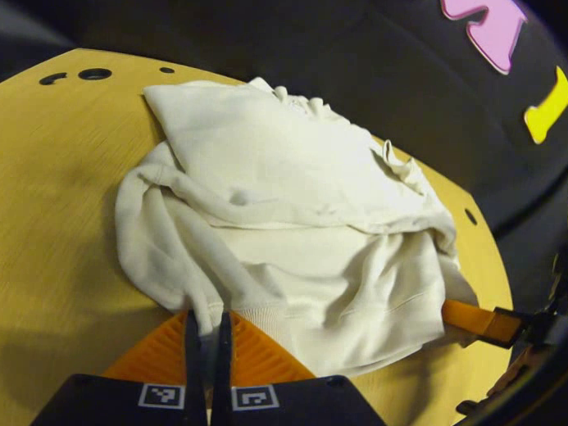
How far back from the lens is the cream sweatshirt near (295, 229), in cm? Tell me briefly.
Maybe 22.5 cm.

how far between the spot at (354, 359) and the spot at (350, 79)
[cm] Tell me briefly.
roughly 44.4 cm

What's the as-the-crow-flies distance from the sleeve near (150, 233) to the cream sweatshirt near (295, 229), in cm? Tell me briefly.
About 12.0 cm.

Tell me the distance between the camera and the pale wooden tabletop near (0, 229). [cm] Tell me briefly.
It's about 10.5 cm away.

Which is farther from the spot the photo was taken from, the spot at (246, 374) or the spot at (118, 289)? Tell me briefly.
Probably the spot at (118, 289).

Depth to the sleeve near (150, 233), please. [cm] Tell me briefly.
Somewhere near 15.1 cm.

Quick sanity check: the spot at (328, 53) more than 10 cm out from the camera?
Yes

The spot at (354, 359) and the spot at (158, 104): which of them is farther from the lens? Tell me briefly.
That would be the spot at (158, 104).

